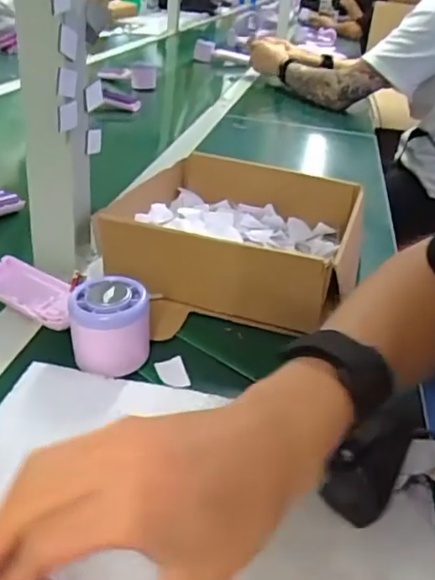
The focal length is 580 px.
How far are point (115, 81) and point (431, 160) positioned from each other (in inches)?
30.36

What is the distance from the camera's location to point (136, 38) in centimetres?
194.3

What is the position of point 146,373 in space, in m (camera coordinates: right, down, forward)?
(-0.052, 0.060, 0.429)

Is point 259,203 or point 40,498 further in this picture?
point 259,203

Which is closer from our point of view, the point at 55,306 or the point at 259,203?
the point at 55,306

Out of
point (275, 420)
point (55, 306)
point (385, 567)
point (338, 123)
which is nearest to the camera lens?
point (275, 420)

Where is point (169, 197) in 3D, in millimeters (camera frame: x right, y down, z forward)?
(-54, -104, 640)

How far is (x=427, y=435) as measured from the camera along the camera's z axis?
0.389 m

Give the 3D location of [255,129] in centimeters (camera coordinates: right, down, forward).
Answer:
(7.2, -30.0, 106.4)

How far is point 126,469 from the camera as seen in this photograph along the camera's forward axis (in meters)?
0.233

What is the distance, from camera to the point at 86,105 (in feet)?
1.566

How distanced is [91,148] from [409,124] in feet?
3.858

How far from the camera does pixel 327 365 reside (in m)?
0.309

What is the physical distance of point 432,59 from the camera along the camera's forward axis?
117.1cm

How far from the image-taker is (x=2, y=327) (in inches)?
18.00

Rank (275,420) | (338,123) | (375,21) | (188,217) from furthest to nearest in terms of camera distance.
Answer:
(375,21) → (338,123) → (188,217) → (275,420)

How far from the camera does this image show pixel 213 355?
1.496 ft

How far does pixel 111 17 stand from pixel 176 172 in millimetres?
2067

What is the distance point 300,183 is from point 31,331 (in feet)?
1.070

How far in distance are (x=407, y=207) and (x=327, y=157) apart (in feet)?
1.041

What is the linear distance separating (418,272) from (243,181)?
29.1 centimetres

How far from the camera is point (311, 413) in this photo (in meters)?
0.283
